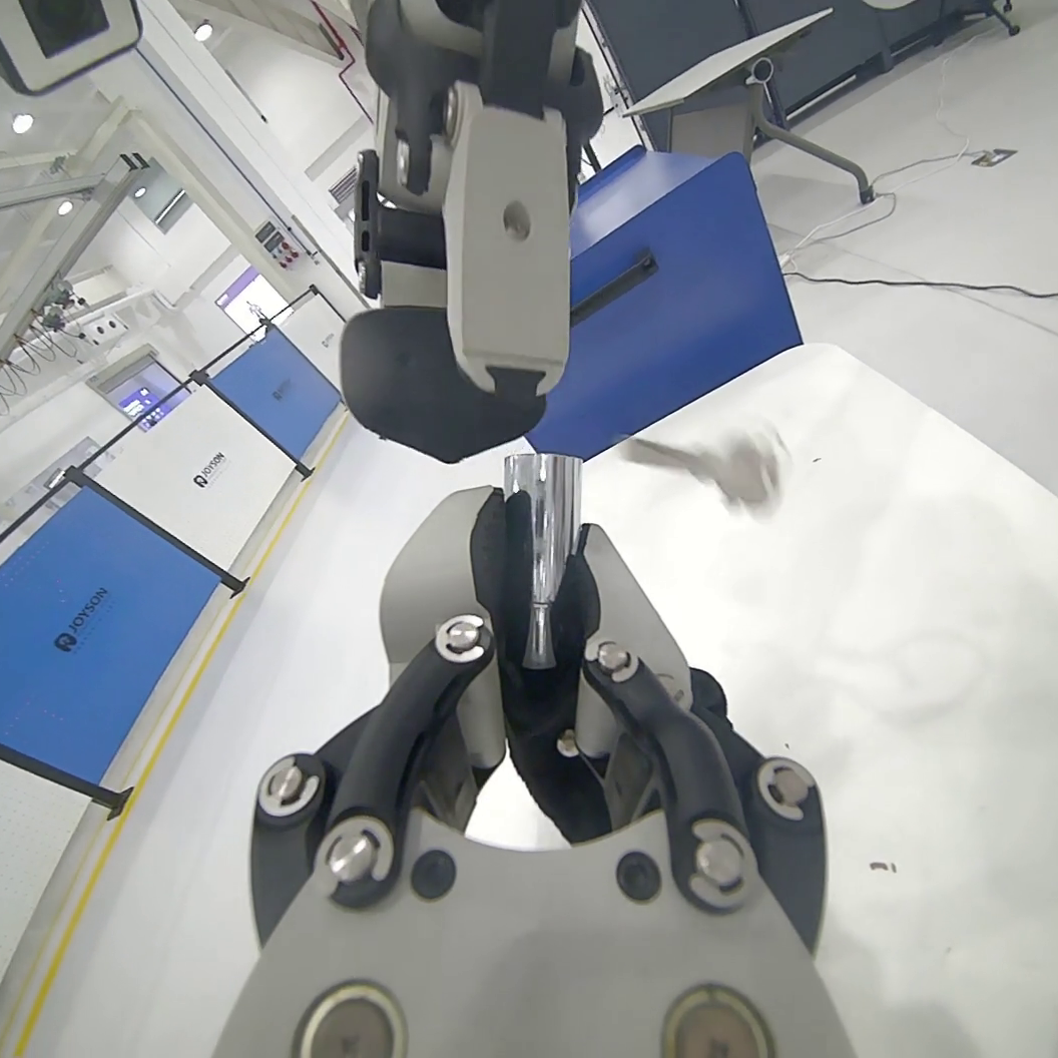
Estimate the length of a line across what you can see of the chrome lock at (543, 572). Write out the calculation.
Physical size ≈ 5.0 cm
Opposite edges: (543, 453), (543, 668)
Apparent size = 668 - 453 = 215 px
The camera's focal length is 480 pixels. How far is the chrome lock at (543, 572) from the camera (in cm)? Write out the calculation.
Distance from the camera = focal length · physical size / apparent size = 480 · 5.0 / 215 = 11.2 cm
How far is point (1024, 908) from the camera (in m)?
0.19
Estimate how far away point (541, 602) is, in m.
0.11
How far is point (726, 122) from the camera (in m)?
1.88
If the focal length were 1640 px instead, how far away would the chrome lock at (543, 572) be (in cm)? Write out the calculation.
Distance from the camera = focal length · physical size / apparent size = 1640 · 5.0 / 215 = 38.1 cm
